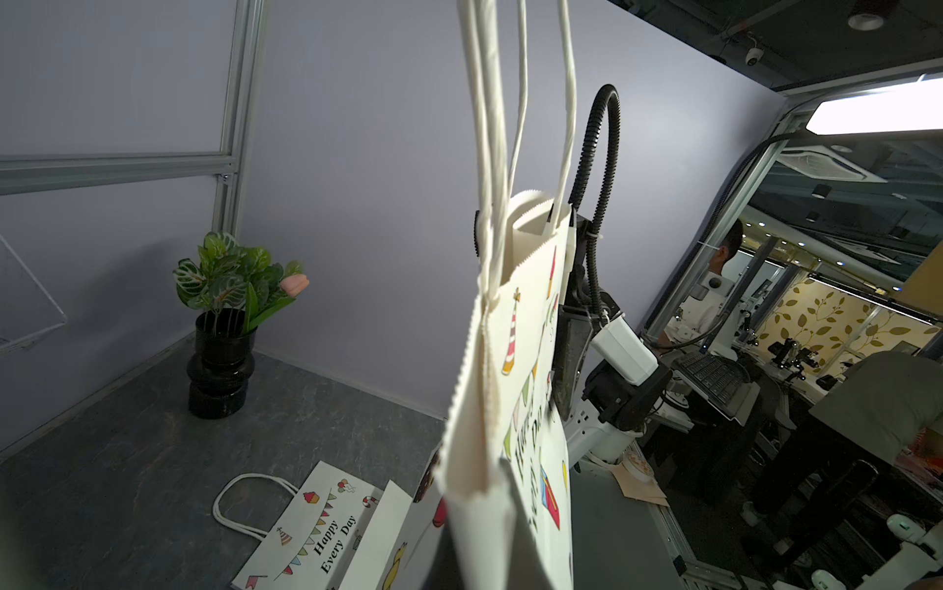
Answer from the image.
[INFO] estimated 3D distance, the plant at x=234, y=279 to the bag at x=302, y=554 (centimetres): 43.1
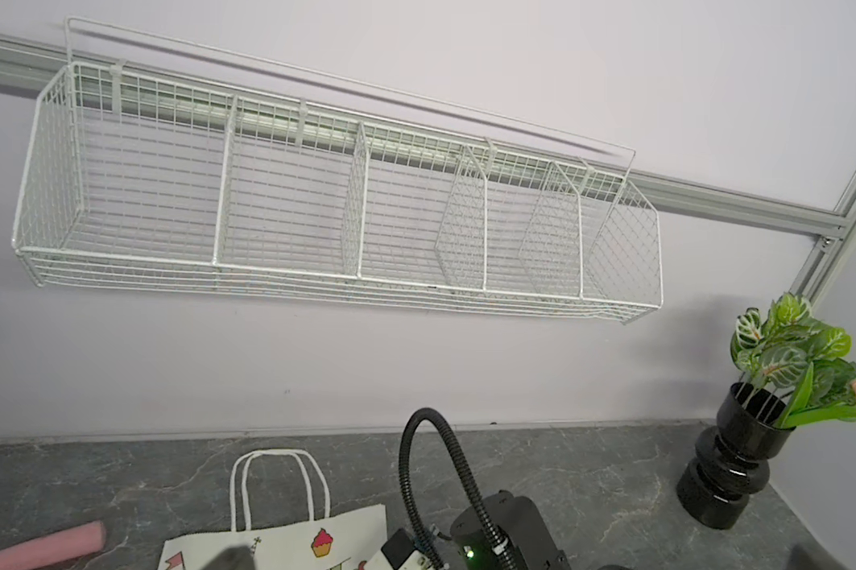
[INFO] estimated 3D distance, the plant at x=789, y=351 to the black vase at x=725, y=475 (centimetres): 18.0
